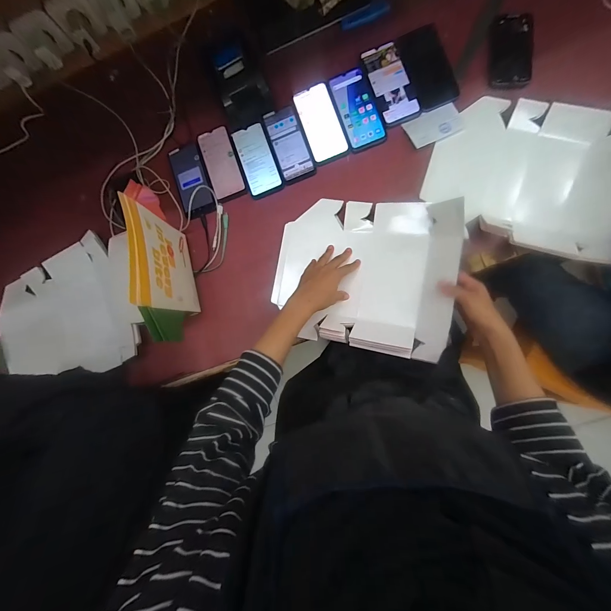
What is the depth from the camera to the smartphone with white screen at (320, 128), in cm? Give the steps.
Edges: (308, 89), (334, 159)
Physical span parallel to the image plane ≈ 16.1 cm
Span in pixels = √((334 - 308)² + (159 - 89)²) = 75 px
Focal length ≈ 270 px
Depth = focal length × physical span / span in pixels = 270 × 16.1 / 75 = 58.0 cm
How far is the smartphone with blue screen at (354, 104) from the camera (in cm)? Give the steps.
Edges: (344, 72), (371, 145)
Physical span parallel to the image plane ≈ 16.4 cm
Span in pixels = √((371 - 344)² + (145 - 72)²) = 78 px
Depth = focal length × physical span / span in pixels = 270 × 16.4 / 78 = 56.8 cm
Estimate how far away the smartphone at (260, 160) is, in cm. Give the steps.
Edges: (244, 128), (269, 194)
Physical span parallel to the image plane ≈ 15.3 cm
Span in pixels = √((269 - 244)² + (194 - 128)²) = 71 px
Depth = focal length × physical span / span in pixels = 270 × 15.3 / 71 = 58.2 cm
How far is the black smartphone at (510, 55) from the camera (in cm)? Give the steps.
Edges: (510, 14), (510, 89)
Physical span parallel to the image plane ≈ 14.9 cm
Span in pixels = 89 - 14 = 75 px
Depth = focal length × physical span / span in pixels = 270 × 14.9 / 75 = 53.6 cm
